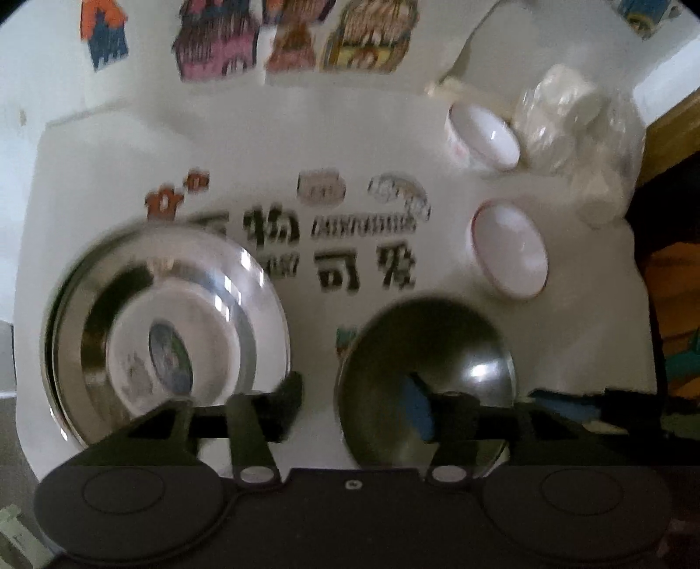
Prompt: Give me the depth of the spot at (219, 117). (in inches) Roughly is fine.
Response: Around 10 inches

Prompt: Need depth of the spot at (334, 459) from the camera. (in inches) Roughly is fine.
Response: Around 8 inches

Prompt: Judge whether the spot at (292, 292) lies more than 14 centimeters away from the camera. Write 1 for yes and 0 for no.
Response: 1

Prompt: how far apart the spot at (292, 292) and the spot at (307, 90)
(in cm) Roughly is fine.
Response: Around 21 centimeters

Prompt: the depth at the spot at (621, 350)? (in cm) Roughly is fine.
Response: Around 34 centimeters

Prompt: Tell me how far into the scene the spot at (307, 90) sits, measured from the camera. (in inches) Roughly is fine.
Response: Around 11 inches

